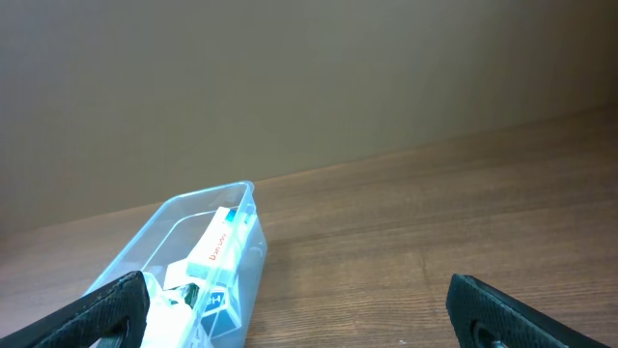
Which direction, left or right, aligns the end effector with the container near column 161, row 245? Left.
Question for the scene: gripper goes 14cm ahead in its facing direction — is the container near column 161, row 245 still beyond it? True or false? True.
